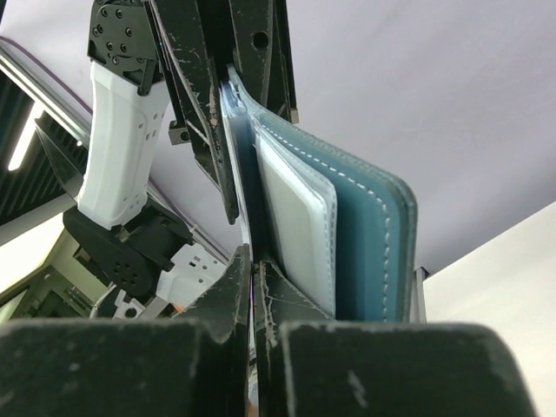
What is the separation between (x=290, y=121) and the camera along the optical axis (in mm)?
215

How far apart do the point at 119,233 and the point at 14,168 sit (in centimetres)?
369.9

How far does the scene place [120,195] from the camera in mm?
382

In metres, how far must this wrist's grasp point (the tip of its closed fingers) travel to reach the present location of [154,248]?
0.293

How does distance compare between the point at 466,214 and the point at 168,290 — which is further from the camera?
the point at 466,214

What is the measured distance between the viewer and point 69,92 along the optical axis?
2.452 ft

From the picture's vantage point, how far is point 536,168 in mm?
573

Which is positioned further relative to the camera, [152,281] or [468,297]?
[468,297]

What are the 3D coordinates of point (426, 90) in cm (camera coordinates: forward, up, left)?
(57.0, 17.5, -22.1)

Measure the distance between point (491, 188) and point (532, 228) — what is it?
9.0cm

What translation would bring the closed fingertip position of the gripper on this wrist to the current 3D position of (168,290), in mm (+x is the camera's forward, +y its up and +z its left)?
(260, -74, 111)

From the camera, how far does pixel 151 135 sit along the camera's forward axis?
36.2cm

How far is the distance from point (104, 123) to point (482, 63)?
1.649ft

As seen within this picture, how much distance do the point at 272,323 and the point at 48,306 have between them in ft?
18.589

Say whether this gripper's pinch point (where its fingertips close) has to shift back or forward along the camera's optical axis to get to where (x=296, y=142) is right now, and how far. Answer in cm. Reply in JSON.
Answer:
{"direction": "back", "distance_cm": 5.2}

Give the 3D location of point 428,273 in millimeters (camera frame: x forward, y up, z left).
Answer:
(692, -117, -271)

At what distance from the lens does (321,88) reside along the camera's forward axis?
2.001 ft

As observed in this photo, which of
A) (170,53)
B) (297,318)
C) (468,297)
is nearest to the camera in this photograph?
(297,318)

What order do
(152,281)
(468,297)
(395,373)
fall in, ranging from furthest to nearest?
1. (468,297)
2. (152,281)
3. (395,373)

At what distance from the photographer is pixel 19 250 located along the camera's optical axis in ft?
13.352

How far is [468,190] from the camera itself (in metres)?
0.614

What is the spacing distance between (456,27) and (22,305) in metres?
5.521

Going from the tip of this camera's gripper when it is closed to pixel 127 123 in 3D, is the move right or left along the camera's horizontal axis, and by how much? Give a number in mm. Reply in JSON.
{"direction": "left", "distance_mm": 127}

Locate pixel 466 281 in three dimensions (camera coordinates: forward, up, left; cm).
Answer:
(56.5, -10.8, -27.7)

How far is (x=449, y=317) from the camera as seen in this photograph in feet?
1.757

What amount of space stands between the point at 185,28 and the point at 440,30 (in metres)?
0.481

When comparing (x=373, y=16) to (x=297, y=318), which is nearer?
(x=297, y=318)
